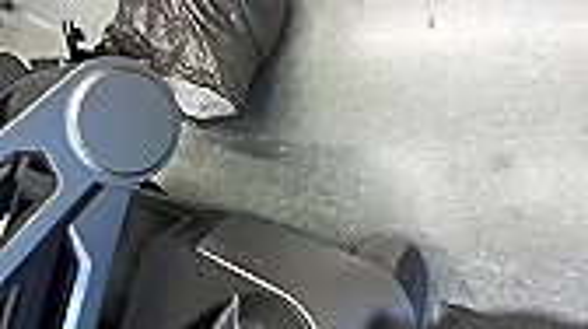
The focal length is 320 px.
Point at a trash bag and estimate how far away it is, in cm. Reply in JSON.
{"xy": [204, 40], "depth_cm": 46.8}
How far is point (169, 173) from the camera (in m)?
0.770
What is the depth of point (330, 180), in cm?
51.6
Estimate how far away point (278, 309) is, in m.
0.223
